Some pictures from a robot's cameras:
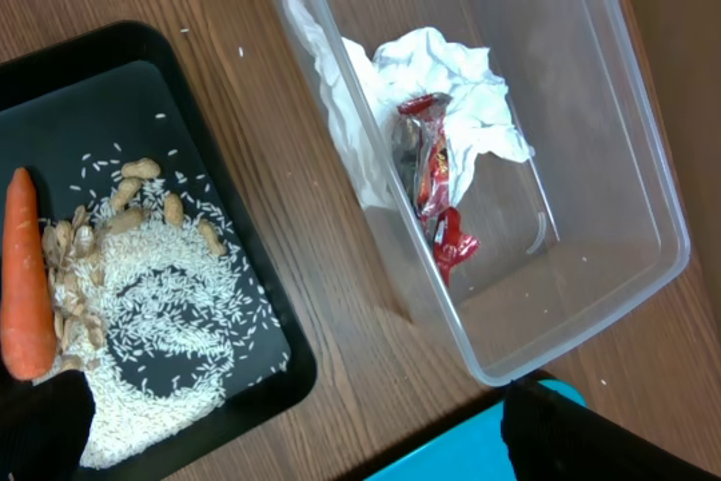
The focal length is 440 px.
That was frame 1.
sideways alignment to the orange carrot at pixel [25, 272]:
17.1 cm to the left
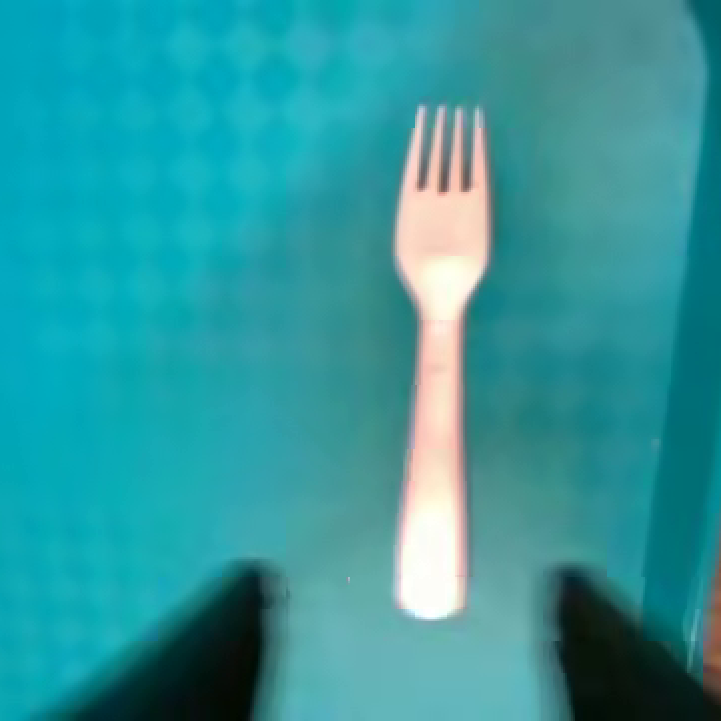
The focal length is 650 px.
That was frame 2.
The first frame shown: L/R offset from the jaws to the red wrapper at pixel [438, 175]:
9.6 cm to the right
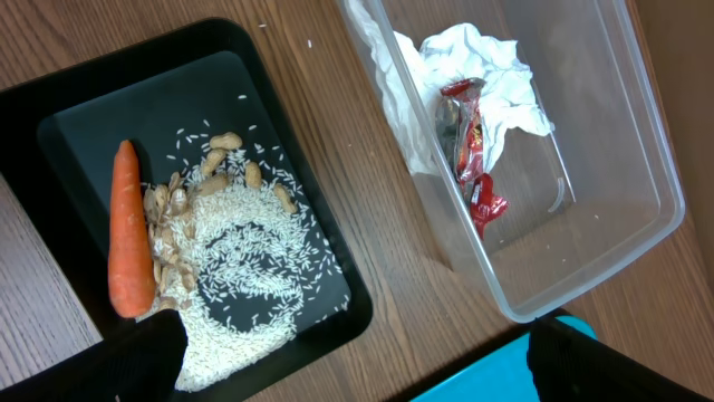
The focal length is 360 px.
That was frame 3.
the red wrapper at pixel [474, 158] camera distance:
29.9 cm
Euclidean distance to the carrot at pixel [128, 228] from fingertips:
24.5 cm
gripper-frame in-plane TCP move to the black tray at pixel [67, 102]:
21.8 cm to the left, 2.2 cm up
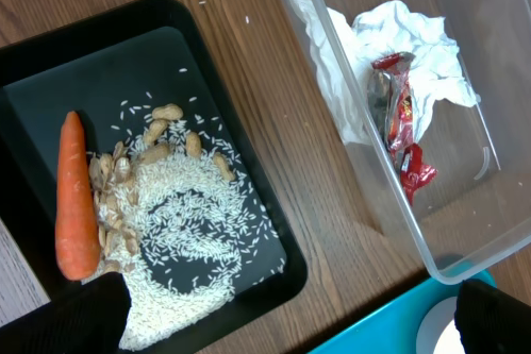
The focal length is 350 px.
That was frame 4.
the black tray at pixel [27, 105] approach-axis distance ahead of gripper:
20.3 cm
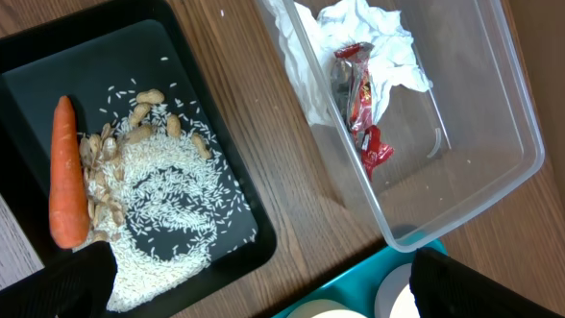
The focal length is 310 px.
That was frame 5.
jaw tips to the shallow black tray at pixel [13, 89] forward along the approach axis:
20.2 cm
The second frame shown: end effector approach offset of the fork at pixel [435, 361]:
9.5 cm
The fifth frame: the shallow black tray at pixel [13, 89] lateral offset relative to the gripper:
22.6 cm to the left
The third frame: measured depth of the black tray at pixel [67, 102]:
26.9 cm
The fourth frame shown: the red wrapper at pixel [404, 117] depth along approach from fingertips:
22.4 cm
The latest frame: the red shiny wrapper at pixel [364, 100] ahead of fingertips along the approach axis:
22.8 cm
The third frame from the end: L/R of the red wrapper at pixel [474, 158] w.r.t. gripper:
Right
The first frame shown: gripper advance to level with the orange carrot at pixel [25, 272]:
16.2 cm
